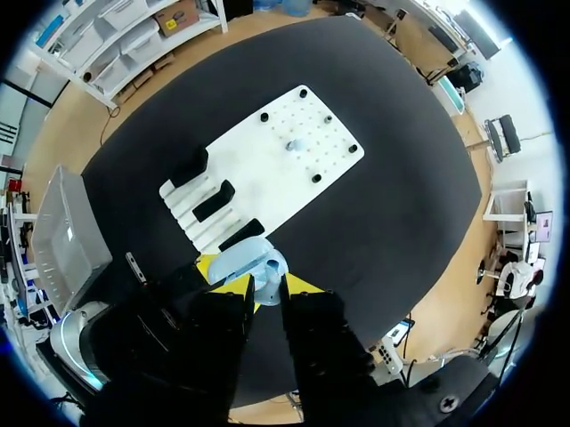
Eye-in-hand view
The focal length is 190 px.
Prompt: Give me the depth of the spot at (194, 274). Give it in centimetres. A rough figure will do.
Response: 12

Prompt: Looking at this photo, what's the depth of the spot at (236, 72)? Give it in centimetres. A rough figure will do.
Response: 27

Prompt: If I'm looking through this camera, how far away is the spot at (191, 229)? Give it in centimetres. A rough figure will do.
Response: 26

